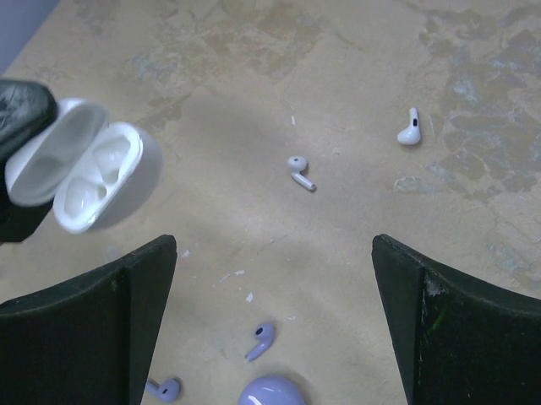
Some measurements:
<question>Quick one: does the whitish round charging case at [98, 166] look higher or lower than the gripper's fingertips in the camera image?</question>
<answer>higher</answer>
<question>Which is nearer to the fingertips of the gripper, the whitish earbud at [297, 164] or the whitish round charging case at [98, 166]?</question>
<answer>whitish round charging case</answer>
